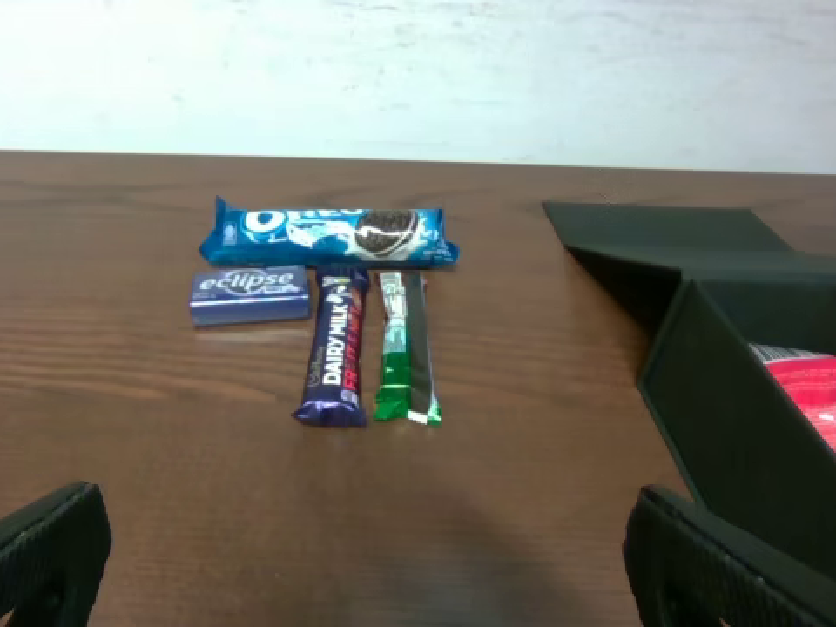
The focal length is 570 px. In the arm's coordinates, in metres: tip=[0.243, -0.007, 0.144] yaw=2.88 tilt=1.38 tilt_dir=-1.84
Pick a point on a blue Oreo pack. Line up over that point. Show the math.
Blue Oreo pack: at (391, 237)
Where the gripper would land: below the image
Gap right in the image ≈ 0.025 m
Gap up in the image ≈ 0.304 m
Image right, in the arm's axes = (cos(yaw), sin(yaw)) = (cos(2.88), sin(2.88)) = (-0.966, 0.259)
Image up, in the arm's axes = (-sin(yaw), cos(yaw)) = (-0.259, -0.966)
Move = gap right × image right + gap up × image up = 0.025 × (-0.966, 0.259) + 0.304 × (-0.259, -0.966) = (-0.103, -0.287) m
Target = tip + move = (0.243, -0.007) + (-0.103, -0.287) = (0.140, -0.294) m
Length of the move = √((-0.103)² + (-0.287)²) = 0.305 m
Lined up before moving (within 0.02 m)? 0.305 ≥ 0.02, so no
